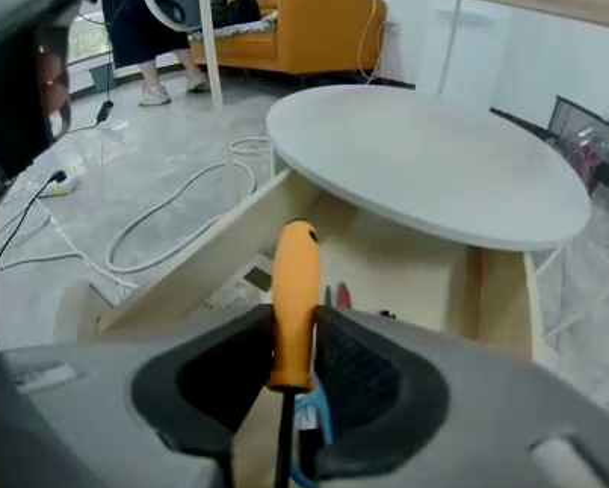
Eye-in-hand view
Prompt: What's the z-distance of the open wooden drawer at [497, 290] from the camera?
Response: 179 mm.

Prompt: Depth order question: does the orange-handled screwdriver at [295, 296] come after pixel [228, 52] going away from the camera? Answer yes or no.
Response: No.

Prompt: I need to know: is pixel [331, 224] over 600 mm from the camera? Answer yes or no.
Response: No.

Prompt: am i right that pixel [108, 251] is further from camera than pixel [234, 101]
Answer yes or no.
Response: No.

